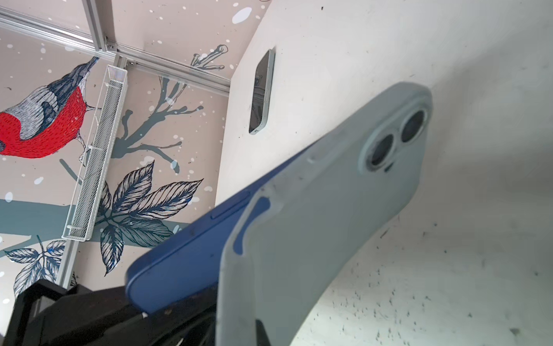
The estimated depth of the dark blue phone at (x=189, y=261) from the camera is 97mm.
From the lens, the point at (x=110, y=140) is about 682mm away.
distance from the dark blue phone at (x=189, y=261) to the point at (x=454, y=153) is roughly 175mm
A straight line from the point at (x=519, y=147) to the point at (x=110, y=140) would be 797mm long.
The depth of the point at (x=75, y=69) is 721mm.
